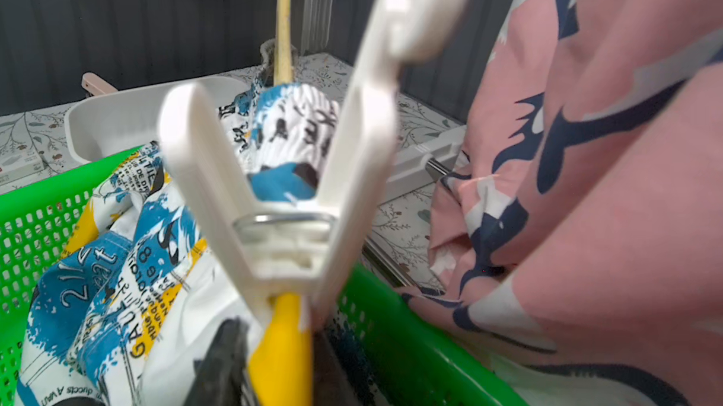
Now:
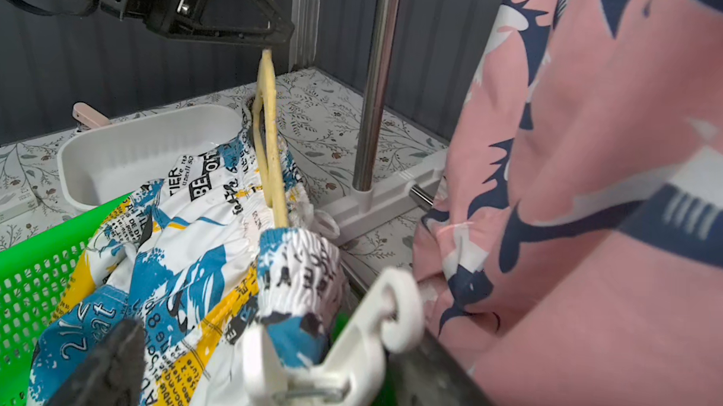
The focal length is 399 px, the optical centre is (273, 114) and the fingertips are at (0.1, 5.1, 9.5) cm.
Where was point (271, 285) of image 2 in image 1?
[263, 143]
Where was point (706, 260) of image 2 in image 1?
out of view
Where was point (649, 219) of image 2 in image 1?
out of view
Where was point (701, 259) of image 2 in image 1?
out of view
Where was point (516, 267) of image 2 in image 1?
[557, 182]
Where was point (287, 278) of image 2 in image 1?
[284, 131]
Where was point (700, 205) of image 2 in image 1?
out of view
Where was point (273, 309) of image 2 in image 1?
[263, 164]
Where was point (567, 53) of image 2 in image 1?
out of view
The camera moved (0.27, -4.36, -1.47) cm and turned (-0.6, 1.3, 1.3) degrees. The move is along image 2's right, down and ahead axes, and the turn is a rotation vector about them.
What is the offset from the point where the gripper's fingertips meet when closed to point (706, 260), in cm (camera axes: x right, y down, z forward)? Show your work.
In image 1: out of view, so can't triangulate
Estimated depth ≈ 8.7 cm
Right of the camera ≈ 9.5 cm
Down from the camera ≈ 3.0 cm
From the fingertips = (right, down, depth) - fingertips = (9.5, 3.0, 8.7) - (0.1, 5.1, 9.5) = (9.4, -2.1, -0.8) cm
Between the fingers? no
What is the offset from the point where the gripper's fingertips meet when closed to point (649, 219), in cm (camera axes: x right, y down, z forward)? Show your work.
In image 1: out of view, so can't triangulate
Estimated depth ≈ 9.9 cm
Right of the camera ≈ 9.4 cm
Down from the camera ≈ 2.4 cm
From the fingertips = (right, down, depth) - fingertips = (9.4, 2.4, 9.9) - (0.1, 5.1, 9.5) = (9.3, -2.7, 0.4) cm
Between the fingers? no
